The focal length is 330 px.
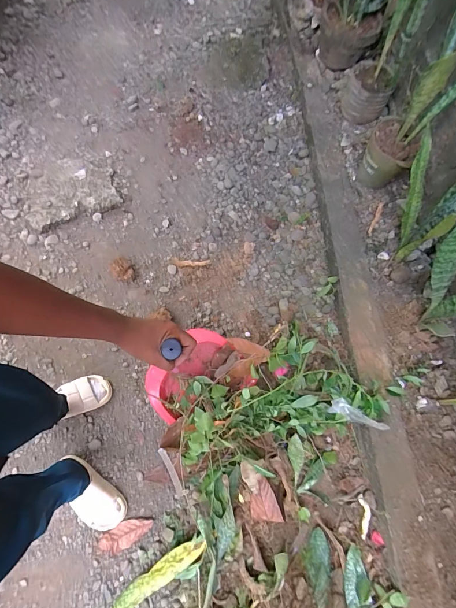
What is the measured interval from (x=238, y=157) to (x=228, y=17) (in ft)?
2.981

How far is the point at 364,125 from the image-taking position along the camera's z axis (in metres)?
1.430

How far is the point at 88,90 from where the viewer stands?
151.1cm

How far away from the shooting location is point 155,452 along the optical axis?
0.948 metres

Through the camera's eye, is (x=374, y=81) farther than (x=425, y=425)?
Yes

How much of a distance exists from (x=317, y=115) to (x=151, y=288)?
103.4 centimetres

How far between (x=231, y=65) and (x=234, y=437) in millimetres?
1663

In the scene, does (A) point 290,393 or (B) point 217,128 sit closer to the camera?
(A) point 290,393

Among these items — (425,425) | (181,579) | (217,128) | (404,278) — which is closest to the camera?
(181,579)

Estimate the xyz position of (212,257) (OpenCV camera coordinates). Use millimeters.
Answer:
(-59, -169, 1223)

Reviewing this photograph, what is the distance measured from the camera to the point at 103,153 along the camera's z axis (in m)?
1.386

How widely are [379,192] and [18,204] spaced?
1.384 m

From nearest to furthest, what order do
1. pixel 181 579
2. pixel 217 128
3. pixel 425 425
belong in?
pixel 181 579
pixel 425 425
pixel 217 128

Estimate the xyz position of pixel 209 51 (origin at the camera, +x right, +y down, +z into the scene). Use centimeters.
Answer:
(-9.6, -121.2, 165.4)

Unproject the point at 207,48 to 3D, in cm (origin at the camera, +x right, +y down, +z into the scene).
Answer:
(-10.4, -123.3, 166.0)

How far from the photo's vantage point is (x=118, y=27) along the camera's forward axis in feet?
5.760

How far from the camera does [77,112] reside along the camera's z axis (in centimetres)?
145.6

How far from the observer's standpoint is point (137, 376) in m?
1.031

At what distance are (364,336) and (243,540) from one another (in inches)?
27.45

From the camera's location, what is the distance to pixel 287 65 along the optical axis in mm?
1598

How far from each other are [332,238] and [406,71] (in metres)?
0.653

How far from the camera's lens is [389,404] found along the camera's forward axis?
3.145ft

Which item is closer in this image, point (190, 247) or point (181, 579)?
point (181, 579)
